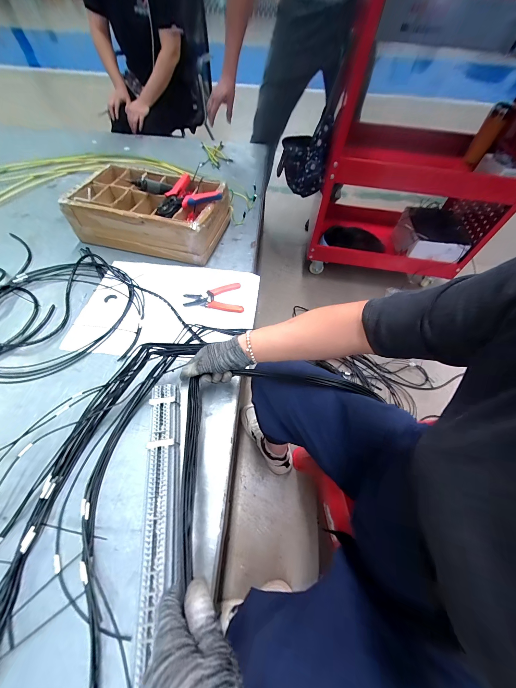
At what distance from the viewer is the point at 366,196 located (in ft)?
6.46

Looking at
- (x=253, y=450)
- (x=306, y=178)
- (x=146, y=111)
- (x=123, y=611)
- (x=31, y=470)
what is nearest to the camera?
(x=123, y=611)

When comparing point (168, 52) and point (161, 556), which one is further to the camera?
point (168, 52)

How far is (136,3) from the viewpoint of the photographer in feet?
3.67

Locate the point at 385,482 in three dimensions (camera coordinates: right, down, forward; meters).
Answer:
(0.190, 0.206, 0.360)

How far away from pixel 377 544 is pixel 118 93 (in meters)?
2.05

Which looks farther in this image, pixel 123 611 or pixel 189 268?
pixel 189 268

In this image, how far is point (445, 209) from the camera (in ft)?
4.15

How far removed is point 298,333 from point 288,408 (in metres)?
0.17

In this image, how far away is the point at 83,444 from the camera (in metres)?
0.42

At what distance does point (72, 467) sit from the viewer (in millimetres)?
409

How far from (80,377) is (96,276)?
31.3cm

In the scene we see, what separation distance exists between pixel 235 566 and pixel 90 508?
516 millimetres

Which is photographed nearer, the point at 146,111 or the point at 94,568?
the point at 94,568

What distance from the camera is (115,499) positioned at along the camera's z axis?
1.281 ft

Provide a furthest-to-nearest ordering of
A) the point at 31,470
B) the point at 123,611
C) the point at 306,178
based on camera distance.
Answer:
the point at 306,178 → the point at 31,470 → the point at 123,611

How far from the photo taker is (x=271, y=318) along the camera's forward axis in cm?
122.3

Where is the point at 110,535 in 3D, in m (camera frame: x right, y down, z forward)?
(-0.221, 0.287, 0.364)

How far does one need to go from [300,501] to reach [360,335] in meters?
0.67

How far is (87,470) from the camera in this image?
1.335 feet

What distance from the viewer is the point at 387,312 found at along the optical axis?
0.982ft

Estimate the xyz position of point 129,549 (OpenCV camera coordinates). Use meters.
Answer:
(-0.189, 0.302, 0.356)

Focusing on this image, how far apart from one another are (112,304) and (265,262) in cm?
98.6
